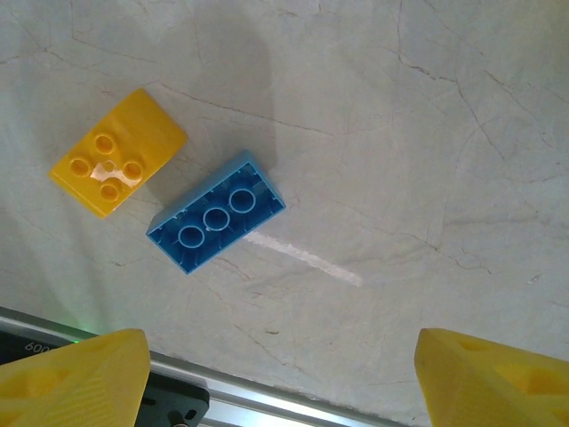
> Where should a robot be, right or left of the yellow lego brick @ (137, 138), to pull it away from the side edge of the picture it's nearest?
Right
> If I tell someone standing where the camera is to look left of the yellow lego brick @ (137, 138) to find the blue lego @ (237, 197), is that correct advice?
No
